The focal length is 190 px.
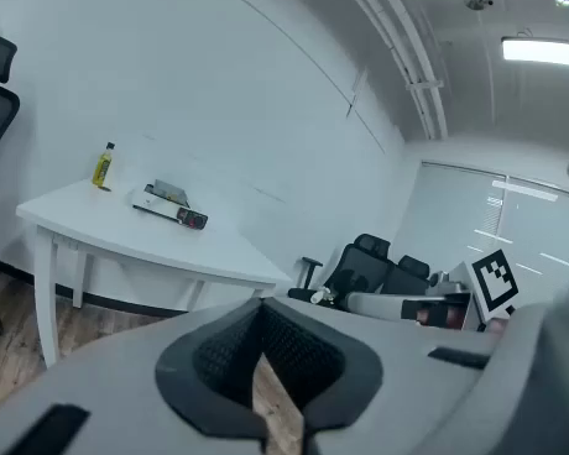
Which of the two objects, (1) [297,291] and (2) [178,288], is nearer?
(2) [178,288]

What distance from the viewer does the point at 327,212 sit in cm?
175.2

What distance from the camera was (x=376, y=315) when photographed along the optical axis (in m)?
0.170

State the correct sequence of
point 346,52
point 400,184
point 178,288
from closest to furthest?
point 178,288, point 346,52, point 400,184

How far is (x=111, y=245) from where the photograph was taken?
0.353 meters

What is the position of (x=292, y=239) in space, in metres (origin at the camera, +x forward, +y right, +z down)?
(1.597, 0.069, 0.101)

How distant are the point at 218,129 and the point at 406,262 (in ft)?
7.496

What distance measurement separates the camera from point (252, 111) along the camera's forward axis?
3.416 feet

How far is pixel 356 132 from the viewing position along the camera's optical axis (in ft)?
5.595

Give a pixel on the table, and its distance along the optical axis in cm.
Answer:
[151,241], 48.2 cm

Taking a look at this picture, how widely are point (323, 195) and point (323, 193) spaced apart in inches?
0.89

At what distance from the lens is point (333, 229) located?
1.895 meters

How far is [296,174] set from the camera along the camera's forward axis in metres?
1.401

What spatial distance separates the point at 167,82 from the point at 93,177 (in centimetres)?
63.2

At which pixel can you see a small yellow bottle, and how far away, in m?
[104, 166], 0.603 m

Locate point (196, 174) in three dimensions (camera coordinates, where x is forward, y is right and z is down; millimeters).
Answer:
(968, -506, -300)

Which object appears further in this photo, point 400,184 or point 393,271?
point 400,184

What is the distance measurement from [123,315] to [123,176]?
898 millimetres

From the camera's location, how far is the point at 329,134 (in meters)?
1.487
